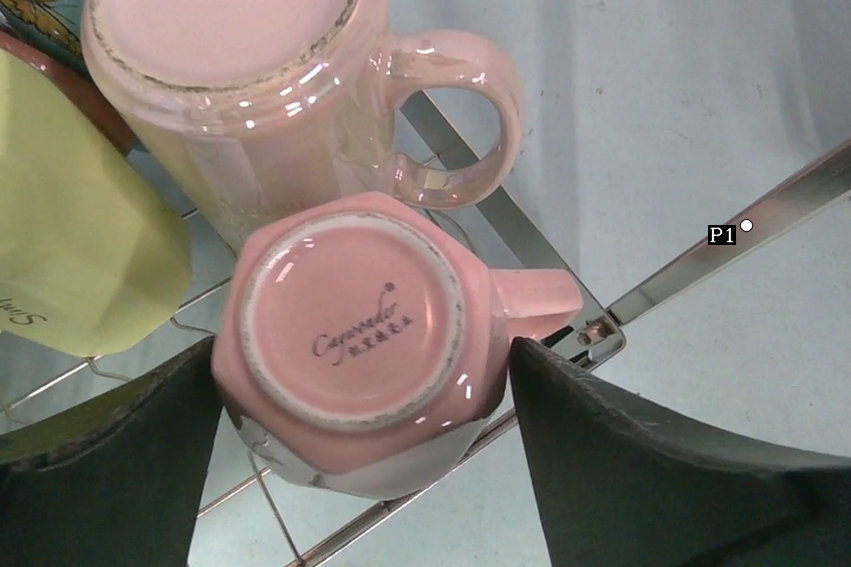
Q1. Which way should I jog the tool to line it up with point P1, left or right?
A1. Right

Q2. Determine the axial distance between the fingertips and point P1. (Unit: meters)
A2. Roughly 0.010 m

